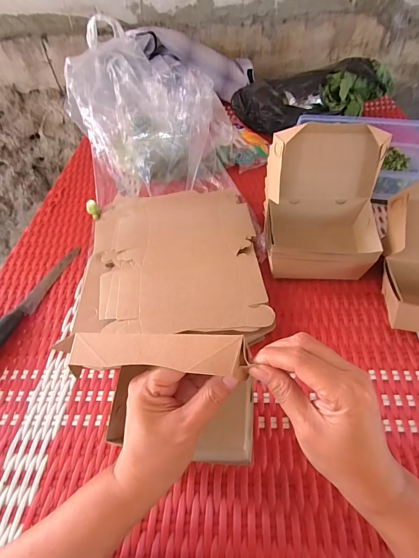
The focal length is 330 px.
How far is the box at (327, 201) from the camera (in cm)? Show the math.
Edge pixels: (325, 122), (325, 280)
Actual span ≈ 20.8 cm
Span in pixels = 280 - 122 = 158 px
Depth = focal length × actual span / span in pixels = 330 × 20.8 / 158 = 43.4 cm
